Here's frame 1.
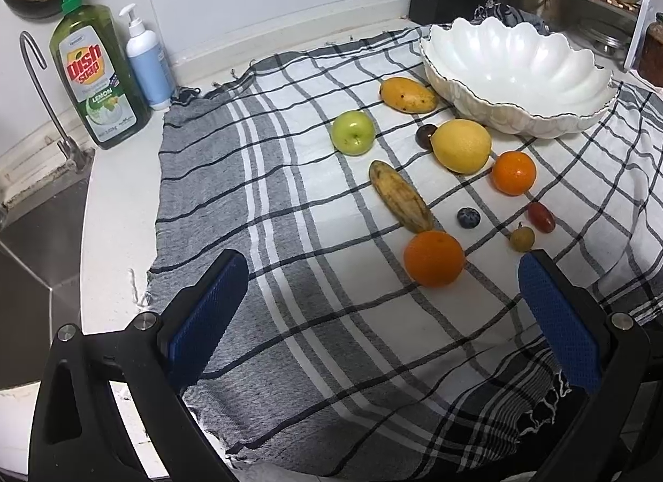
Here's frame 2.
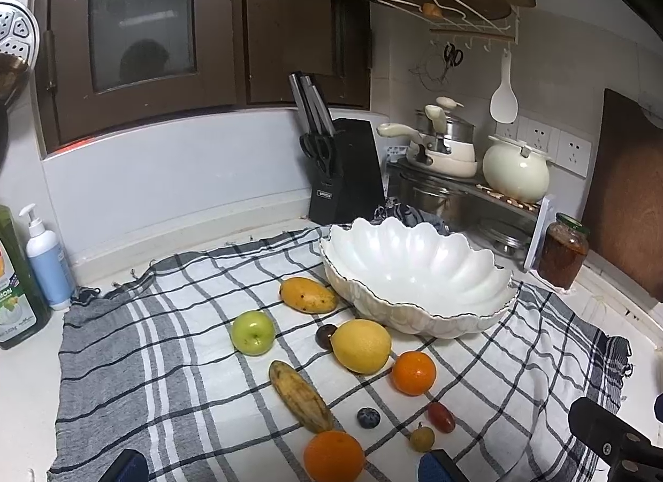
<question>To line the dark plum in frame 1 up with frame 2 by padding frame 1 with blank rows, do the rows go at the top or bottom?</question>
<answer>top</answer>
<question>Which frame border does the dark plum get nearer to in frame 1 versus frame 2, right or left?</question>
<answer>right</answer>
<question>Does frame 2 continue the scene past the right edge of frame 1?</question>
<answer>yes</answer>
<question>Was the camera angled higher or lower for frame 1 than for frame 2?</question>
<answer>lower</answer>
